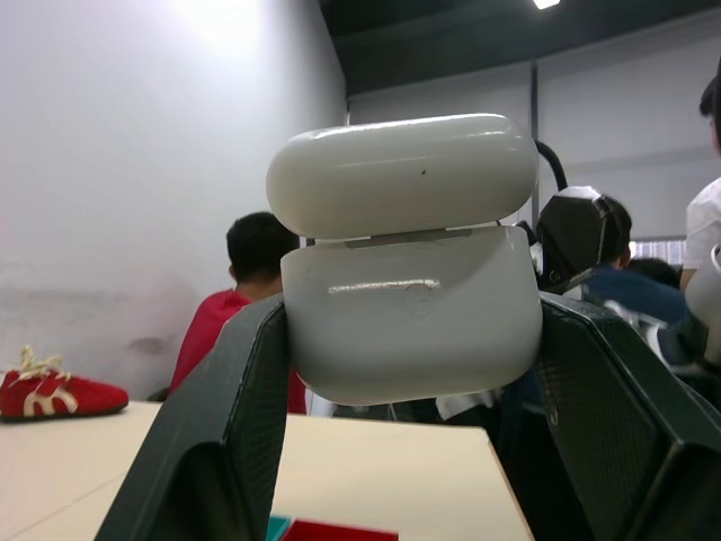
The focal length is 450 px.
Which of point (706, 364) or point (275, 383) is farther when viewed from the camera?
point (706, 364)

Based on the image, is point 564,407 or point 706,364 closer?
point 564,407

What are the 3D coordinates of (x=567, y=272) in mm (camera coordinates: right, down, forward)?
(136, -2, 288)

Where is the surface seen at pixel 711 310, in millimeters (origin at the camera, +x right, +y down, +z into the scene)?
(230, 23, 284)

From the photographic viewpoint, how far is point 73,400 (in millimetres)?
742

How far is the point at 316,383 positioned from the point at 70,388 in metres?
0.841

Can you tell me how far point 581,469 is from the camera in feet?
0.244

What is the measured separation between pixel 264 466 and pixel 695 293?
0.331 metres

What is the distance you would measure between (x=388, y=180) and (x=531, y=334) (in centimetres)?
4.1

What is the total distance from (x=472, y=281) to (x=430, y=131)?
1.18 inches

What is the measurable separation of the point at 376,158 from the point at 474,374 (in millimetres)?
45

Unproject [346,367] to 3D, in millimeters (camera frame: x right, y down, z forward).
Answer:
(-2, 18, 85)

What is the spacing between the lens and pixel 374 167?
8.1cm

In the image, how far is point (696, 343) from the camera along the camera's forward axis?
0.301 m

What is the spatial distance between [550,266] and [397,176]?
249mm

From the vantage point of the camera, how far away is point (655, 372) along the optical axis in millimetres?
64

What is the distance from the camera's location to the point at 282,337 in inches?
3.62

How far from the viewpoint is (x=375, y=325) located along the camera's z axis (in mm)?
86

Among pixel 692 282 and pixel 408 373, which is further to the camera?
pixel 692 282

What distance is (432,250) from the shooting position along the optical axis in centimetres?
8.9

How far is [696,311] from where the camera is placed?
29.6 centimetres
